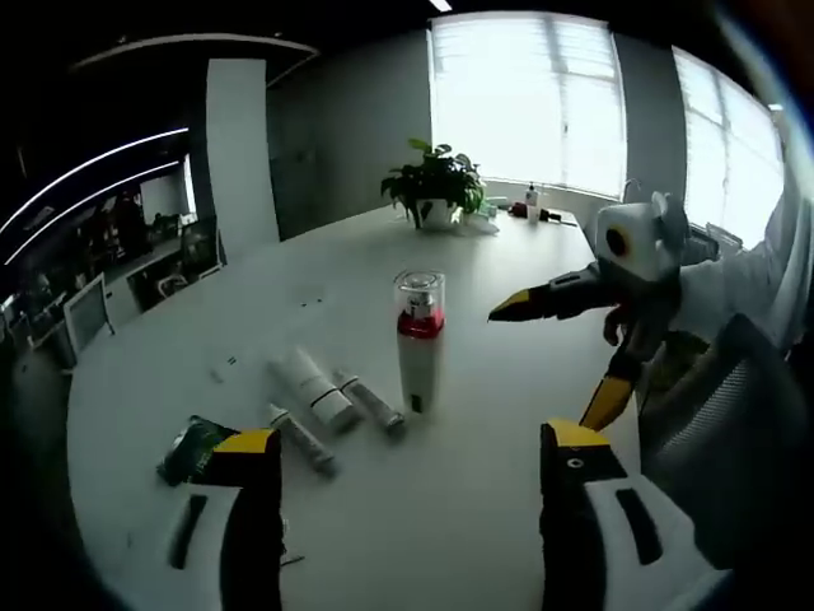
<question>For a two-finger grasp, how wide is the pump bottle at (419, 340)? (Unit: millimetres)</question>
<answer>39 mm.</answer>
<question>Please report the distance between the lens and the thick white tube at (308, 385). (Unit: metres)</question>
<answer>0.303 m.</answer>
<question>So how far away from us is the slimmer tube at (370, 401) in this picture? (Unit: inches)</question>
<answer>11.0 in.</answer>
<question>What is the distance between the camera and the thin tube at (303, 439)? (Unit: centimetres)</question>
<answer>23.3 cm.</answer>
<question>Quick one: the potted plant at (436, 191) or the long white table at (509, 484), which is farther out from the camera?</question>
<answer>The potted plant.</answer>
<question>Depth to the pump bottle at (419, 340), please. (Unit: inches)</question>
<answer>9.1 in.</answer>
